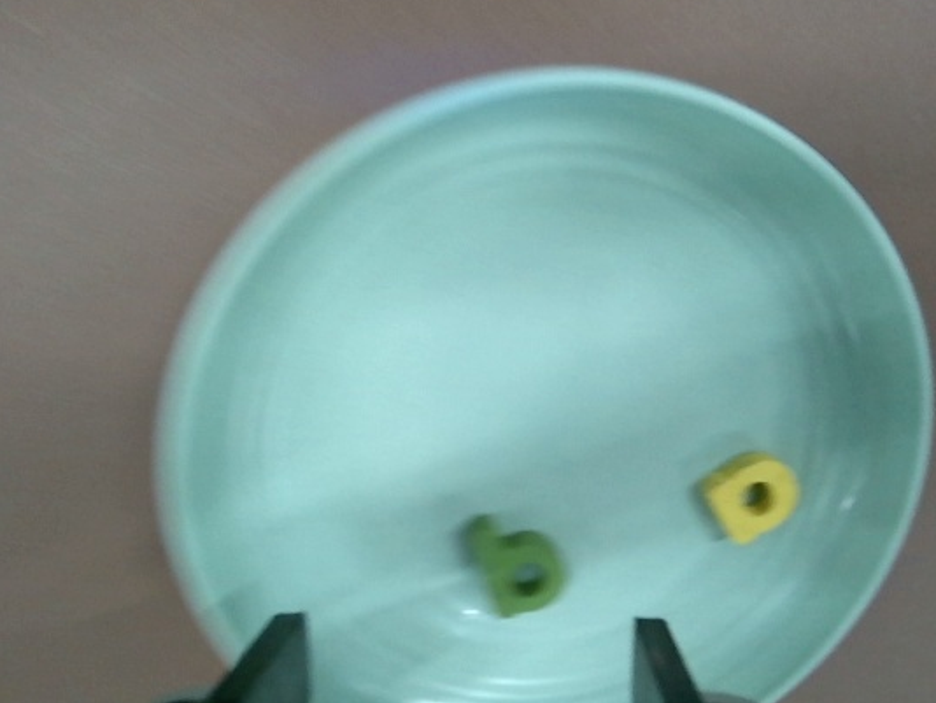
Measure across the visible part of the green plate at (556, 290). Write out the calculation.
Real size ≈ 19.4 cm
Edge pixels: (191, 603), (893, 247)
Apparent size = √((893 - 191)² + (603 - 247)²) = 787 px
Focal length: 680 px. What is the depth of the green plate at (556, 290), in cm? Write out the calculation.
Distance = focal length × real size / apparent size = 680 × 19.4 / 787 = 16.8 cm
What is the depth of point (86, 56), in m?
0.153
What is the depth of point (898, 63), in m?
0.178
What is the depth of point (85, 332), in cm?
17.1
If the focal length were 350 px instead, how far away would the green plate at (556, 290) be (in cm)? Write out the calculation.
Distance = focal length × real size / apparent size = 350 × 19.4 / 787 = 8.6 cm
